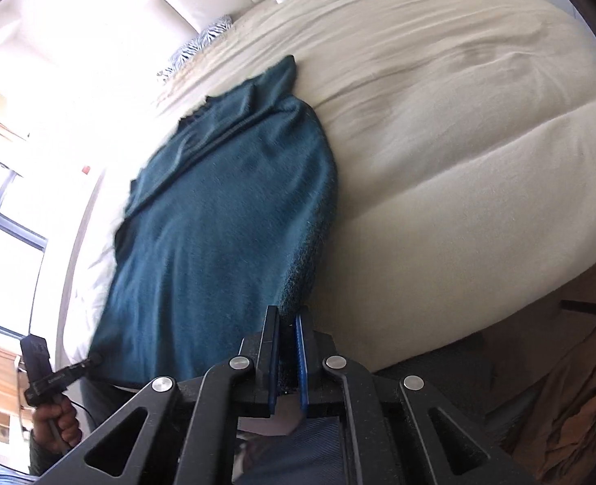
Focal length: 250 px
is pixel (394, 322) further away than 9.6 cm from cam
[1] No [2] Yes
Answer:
2
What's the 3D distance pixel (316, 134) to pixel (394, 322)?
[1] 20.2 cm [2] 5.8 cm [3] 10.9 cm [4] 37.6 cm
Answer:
1
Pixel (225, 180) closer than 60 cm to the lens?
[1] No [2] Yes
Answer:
2
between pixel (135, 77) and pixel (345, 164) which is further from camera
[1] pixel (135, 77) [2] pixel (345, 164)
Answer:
1
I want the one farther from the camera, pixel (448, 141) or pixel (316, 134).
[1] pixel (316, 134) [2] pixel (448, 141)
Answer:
1
